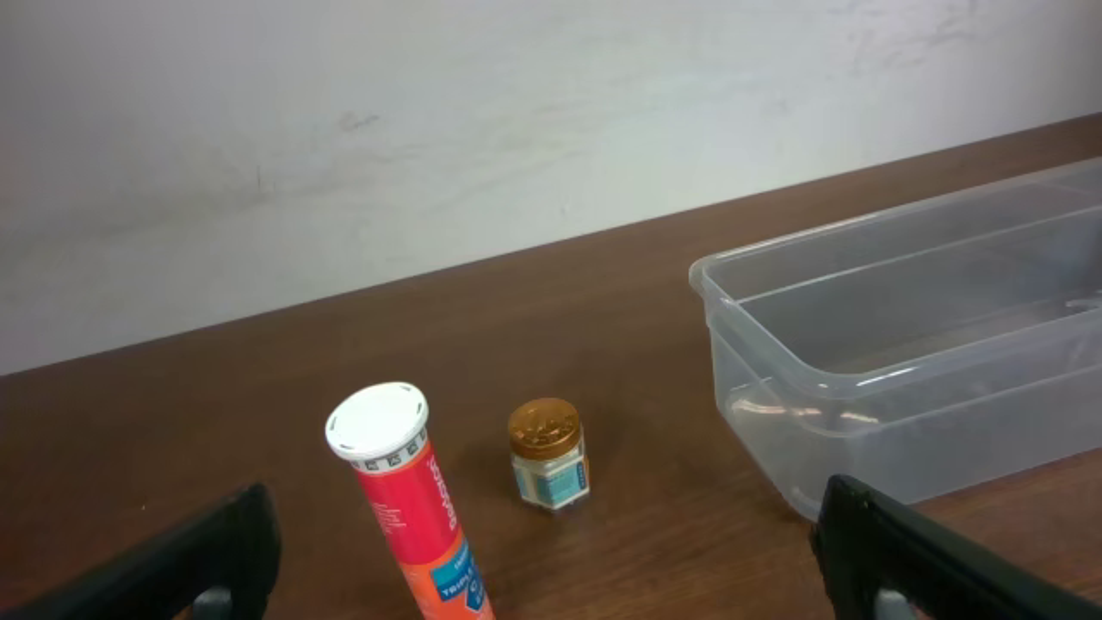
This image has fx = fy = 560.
**x, y, z in inches of the small amber jar relative to the camera (x right, y down, z forward)?**
(-0.2, 2.3, 11.6)

